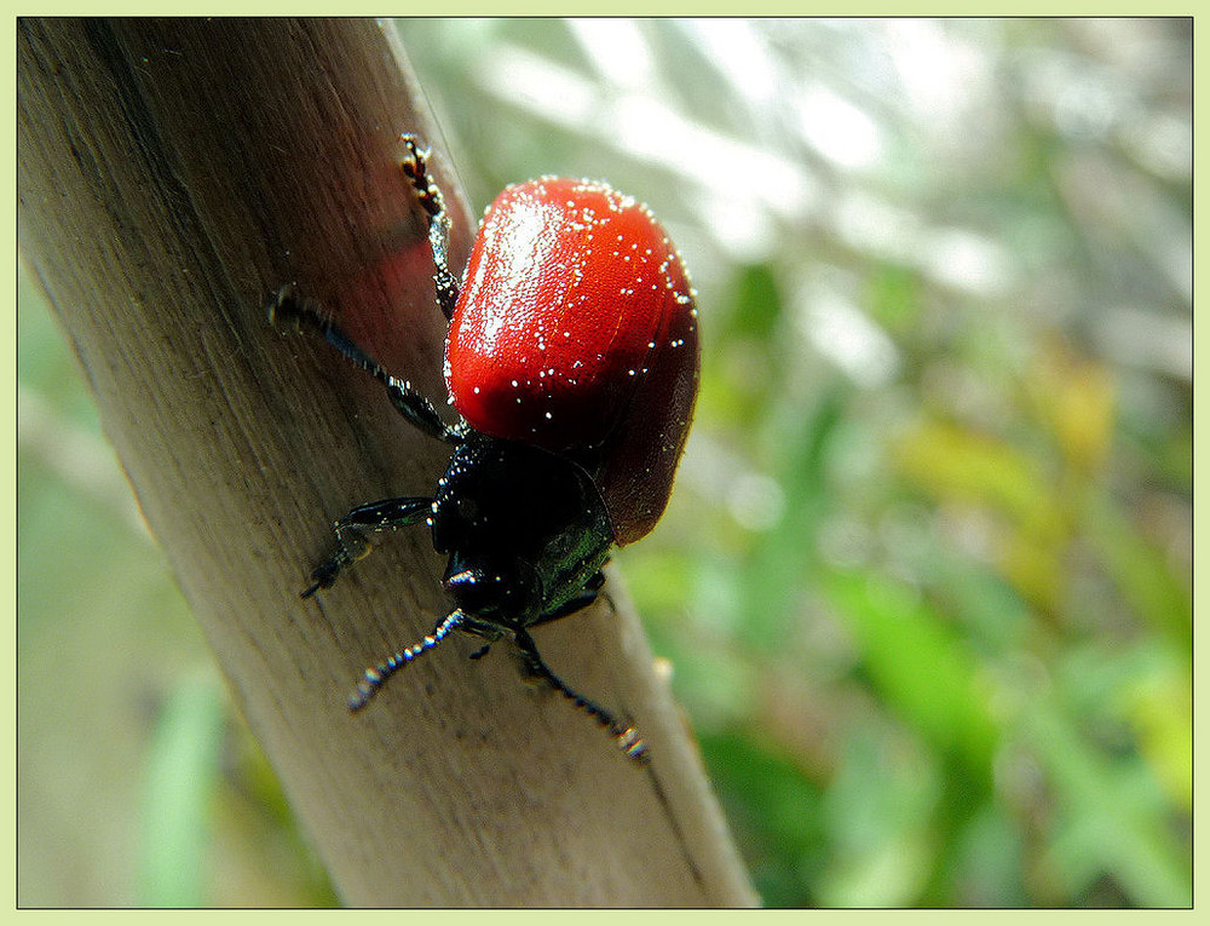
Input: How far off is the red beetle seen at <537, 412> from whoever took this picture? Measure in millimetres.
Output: 29 mm
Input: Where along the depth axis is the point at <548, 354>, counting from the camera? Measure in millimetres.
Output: 28 mm
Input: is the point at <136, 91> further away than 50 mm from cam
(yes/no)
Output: No
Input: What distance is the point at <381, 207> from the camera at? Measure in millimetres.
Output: 21 mm
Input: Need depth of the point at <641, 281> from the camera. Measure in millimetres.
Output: 29 mm
